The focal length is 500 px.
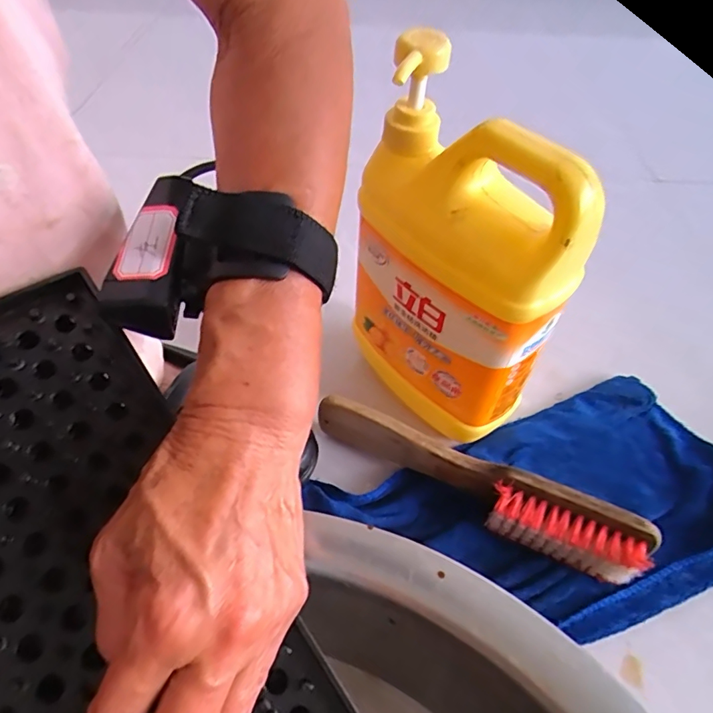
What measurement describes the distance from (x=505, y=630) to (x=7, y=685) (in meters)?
0.190

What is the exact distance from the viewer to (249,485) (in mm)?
181

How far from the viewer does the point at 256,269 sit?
7.69 inches

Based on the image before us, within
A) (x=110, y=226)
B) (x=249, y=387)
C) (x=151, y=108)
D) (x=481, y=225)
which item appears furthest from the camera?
(x=151, y=108)

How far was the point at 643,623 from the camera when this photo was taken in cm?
31.4

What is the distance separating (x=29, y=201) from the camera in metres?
0.202

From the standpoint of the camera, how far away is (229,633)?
0.514ft

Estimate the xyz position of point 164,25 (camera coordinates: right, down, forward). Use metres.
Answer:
(-0.117, -0.202, 0.307)

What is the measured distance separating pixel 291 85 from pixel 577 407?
327 mm

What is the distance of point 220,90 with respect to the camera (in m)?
0.223

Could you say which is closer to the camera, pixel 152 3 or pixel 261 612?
pixel 261 612

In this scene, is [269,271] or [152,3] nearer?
[269,271]

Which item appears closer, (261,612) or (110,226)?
(261,612)

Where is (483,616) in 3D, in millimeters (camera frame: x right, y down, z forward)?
(55, 112, 216)

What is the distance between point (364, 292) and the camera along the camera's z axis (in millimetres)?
376

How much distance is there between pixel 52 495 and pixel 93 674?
6.9 cm

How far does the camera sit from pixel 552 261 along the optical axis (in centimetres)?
24.4

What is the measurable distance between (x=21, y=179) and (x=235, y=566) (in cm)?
16.6

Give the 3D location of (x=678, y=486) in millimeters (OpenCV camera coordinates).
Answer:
(235, 95, 367)

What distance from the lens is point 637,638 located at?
0.312 m

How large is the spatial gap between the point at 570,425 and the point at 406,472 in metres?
0.141

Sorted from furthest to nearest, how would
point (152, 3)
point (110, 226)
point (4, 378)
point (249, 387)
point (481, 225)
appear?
point (152, 3)
point (481, 225)
point (110, 226)
point (4, 378)
point (249, 387)

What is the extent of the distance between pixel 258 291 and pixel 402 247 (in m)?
0.134
